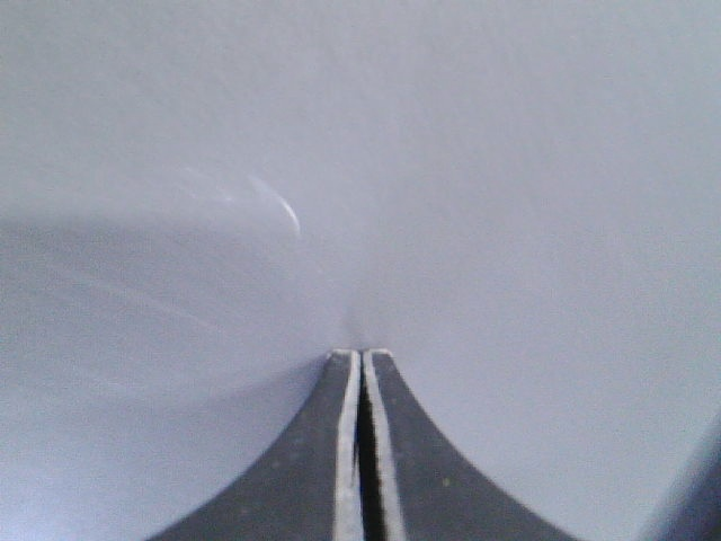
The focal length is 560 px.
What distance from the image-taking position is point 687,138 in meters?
0.13

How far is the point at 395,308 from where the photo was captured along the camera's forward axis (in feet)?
0.40

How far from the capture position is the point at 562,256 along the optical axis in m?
0.13

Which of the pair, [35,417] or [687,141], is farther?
[687,141]

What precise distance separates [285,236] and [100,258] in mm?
32

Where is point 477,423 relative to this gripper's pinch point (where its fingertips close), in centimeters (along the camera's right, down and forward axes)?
(3.0, 1.4, 2.1)

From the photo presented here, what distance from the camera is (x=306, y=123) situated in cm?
10.0

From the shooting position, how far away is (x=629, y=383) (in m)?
0.15

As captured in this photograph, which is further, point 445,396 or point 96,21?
point 445,396

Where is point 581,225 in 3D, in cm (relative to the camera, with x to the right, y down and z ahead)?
(5.2, -0.6, 13.1)

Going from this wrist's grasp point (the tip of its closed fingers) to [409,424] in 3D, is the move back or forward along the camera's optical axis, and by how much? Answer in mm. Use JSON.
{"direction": "back", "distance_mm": 34}

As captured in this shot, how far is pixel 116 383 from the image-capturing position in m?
0.11

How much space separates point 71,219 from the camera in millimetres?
92

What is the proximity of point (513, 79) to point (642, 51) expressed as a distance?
0.100 ft

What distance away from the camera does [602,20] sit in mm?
110

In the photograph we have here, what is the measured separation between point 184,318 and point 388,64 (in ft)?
0.20

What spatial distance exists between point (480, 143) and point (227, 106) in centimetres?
5.1

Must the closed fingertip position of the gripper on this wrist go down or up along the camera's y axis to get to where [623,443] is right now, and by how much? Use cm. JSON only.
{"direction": "down", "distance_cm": 2.7}

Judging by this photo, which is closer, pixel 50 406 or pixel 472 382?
pixel 50 406

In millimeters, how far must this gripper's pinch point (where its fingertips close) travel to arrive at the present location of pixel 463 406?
32

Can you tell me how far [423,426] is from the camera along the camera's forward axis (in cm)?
8.6

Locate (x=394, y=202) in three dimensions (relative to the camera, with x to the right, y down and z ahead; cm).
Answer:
(0.7, -1.0, 11.2)

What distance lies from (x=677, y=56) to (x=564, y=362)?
0.07 metres

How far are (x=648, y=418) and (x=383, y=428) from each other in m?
0.12

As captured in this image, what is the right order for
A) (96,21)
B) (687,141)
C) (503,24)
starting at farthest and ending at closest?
(687,141) → (503,24) → (96,21)

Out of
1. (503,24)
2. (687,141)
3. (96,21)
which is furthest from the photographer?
(687,141)

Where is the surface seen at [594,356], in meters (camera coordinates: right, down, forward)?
(0.061, 0.028, 0.146)
